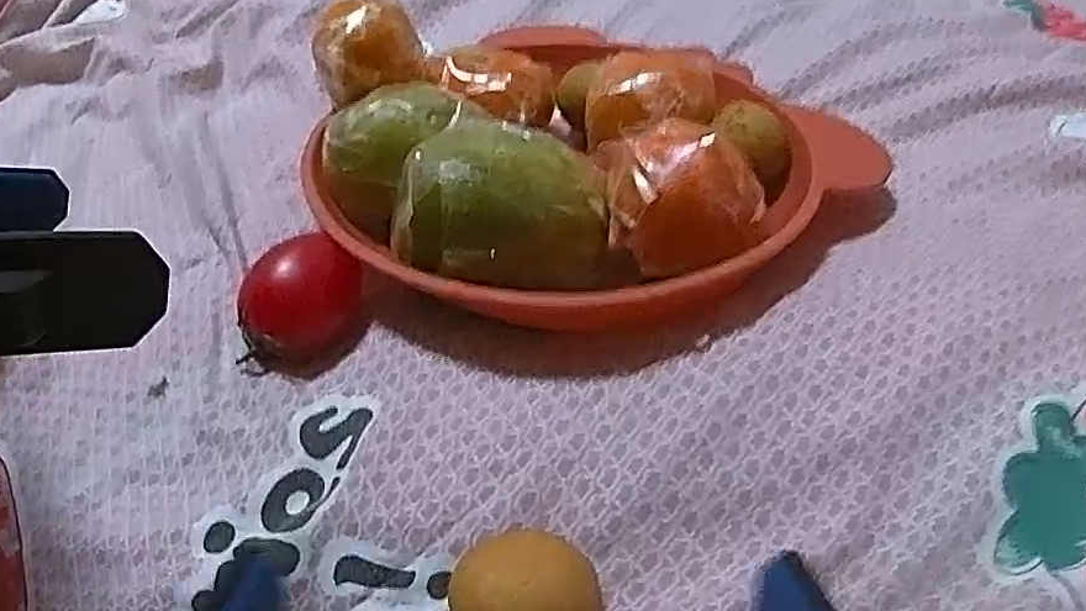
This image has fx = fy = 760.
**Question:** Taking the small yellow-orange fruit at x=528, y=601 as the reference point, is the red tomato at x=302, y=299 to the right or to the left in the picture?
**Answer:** left

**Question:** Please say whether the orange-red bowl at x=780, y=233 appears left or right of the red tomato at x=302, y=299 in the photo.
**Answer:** right

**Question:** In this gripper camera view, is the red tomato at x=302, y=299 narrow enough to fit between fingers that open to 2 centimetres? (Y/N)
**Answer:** N

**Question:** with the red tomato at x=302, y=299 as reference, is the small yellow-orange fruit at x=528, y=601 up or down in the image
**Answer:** down

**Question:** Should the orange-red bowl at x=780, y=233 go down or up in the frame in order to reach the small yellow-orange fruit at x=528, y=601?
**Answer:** down

